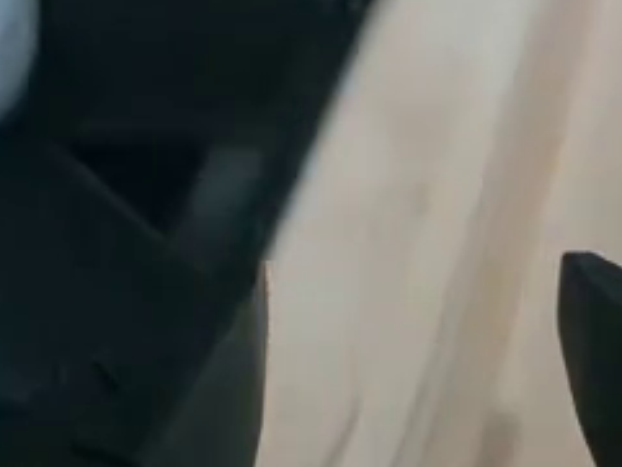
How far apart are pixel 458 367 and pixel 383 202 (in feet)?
0.239

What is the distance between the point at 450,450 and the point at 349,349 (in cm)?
5.1

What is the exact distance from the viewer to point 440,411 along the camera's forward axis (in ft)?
1.032

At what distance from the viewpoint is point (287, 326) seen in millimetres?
328

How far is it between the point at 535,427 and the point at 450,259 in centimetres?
7.0

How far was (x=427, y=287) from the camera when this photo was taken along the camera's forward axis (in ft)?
1.089

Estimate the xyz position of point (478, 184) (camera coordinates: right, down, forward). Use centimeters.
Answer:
(7.0, -2.1, 34.8)

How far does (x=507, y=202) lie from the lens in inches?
13.58

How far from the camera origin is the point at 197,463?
77 mm

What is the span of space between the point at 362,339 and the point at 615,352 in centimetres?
23.9

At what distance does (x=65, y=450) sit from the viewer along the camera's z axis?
64 millimetres

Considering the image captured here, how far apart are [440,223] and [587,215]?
2.39 inches

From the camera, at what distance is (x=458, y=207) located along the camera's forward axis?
34.5cm

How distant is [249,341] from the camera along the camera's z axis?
0.095m

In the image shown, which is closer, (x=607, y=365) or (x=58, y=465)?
(x=58, y=465)

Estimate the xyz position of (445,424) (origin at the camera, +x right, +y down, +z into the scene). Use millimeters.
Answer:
(49, 68, 312)

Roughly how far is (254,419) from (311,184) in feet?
0.839

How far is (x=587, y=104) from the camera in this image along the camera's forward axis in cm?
36.1

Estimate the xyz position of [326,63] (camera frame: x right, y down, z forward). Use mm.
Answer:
(7, -77, 373)
